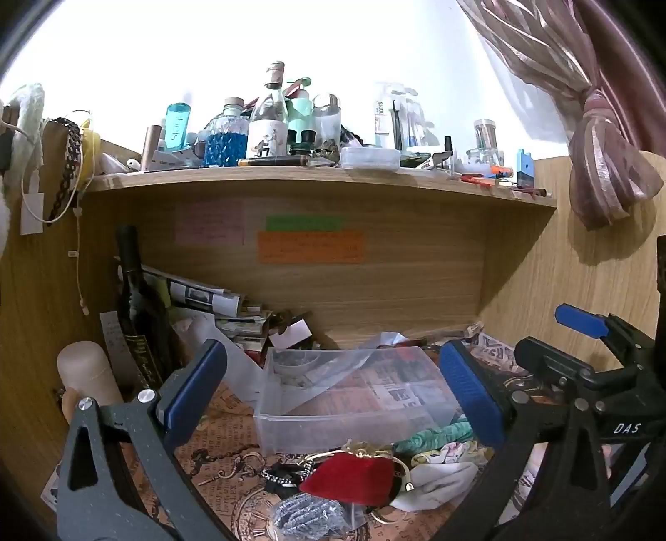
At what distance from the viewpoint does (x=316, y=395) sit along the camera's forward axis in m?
0.384

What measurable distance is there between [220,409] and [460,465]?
325mm

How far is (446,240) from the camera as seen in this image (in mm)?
532

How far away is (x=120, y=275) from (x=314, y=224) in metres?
0.366

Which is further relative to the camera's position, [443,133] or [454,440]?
[443,133]

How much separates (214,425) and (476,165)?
561 mm

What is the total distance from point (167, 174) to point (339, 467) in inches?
14.14

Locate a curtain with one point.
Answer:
(595, 137)

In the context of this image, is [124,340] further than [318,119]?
No

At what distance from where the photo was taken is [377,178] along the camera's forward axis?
27.0 cm

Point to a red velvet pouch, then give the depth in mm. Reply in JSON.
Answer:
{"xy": [354, 479], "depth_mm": 176}

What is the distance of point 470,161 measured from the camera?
0.409 meters

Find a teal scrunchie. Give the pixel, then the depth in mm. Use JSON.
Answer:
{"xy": [437, 437], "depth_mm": 225}

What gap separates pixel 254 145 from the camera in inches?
10.66

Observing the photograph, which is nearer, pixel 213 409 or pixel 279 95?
pixel 279 95

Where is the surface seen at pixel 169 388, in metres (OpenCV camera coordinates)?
(-0.057, 0.041, 0.068)

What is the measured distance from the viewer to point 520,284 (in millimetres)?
433

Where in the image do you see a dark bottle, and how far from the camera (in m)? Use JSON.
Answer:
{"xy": [137, 300], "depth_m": 0.246}

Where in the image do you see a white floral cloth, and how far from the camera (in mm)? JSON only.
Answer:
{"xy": [441, 470], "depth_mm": 181}

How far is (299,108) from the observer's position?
36.3cm

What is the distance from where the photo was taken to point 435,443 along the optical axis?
0.720 ft

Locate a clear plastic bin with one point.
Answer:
(346, 400)

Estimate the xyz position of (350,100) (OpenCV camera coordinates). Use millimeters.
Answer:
(37, -356, 459)
